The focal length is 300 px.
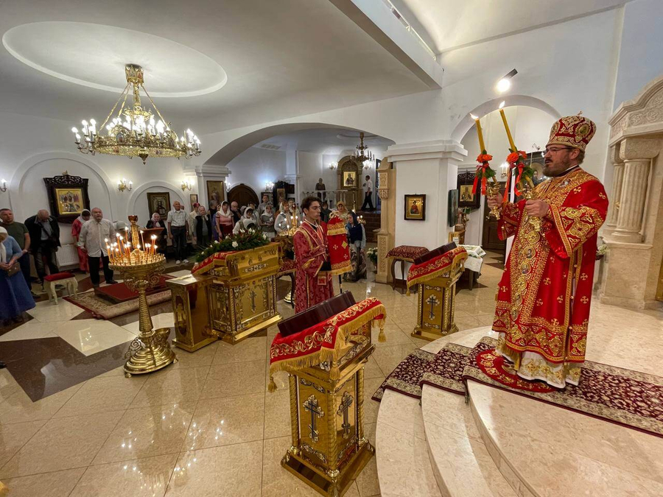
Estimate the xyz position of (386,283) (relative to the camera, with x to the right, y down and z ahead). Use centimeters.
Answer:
(137, 88, 750)

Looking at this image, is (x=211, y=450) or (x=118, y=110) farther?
(x=118, y=110)

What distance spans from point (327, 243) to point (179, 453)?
2912 millimetres

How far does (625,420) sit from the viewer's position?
6.84 ft

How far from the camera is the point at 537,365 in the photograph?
2416mm

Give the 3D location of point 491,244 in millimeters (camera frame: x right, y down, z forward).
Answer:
(6271, -173, 11797)

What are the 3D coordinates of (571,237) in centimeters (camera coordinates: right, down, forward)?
(165, -8, 208)

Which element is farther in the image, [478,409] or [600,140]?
[600,140]

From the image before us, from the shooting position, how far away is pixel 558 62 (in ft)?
16.6

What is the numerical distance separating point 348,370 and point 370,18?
3990mm

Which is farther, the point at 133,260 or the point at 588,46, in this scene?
the point at 588,46

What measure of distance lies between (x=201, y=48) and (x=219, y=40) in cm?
48

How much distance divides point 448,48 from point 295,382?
672cm

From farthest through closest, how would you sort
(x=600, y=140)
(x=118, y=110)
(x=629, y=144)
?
(x=118, y=110) → (x=600, y=140) → (x=629, y=144)

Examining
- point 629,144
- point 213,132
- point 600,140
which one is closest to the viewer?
point 629,144

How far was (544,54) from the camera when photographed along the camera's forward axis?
5152 millimetres

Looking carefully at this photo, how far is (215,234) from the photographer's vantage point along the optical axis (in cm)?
1038

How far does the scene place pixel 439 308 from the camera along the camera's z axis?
173 inches

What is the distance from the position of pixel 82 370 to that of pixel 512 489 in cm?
472

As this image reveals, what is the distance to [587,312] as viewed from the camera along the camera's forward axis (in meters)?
2.30

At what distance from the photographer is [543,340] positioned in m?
2.31

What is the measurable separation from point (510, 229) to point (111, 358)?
5.15 meters

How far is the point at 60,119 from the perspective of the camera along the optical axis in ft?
28.7
